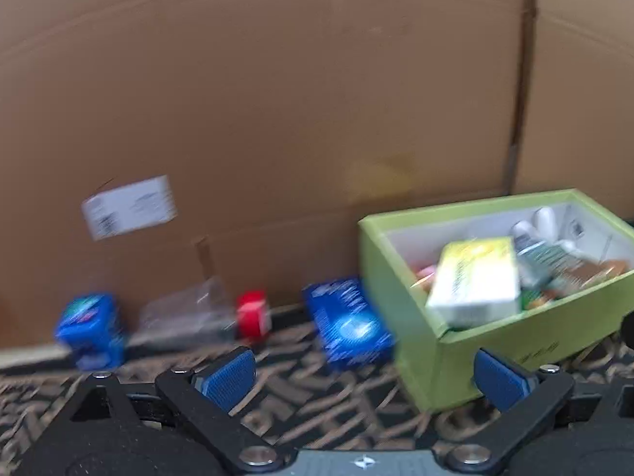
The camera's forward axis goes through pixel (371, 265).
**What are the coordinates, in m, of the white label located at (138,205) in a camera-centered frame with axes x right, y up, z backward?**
-0.189, 0.049, -0.259

